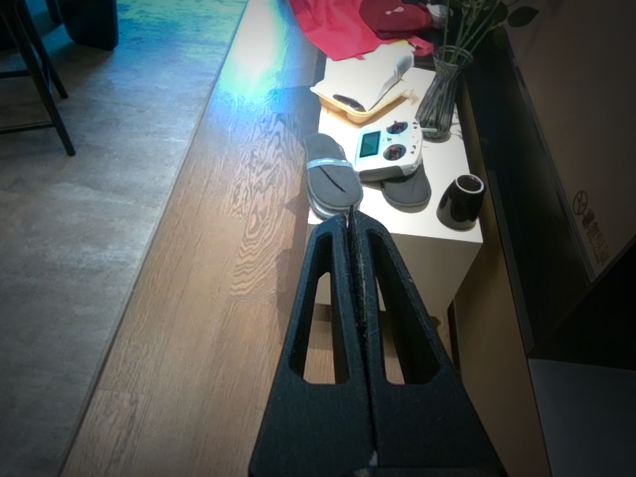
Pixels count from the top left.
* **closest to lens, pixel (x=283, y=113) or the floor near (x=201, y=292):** floor near (x=201, y=292)
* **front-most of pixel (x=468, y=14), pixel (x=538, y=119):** pixel (x=538, y=119)
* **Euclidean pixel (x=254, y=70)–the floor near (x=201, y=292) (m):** 1.20
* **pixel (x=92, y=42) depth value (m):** 2.15
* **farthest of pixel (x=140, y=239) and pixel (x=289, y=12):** pixel (x=289, y=12)
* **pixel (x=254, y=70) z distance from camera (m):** 2.16
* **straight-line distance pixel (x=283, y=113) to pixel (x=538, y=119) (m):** 1.16
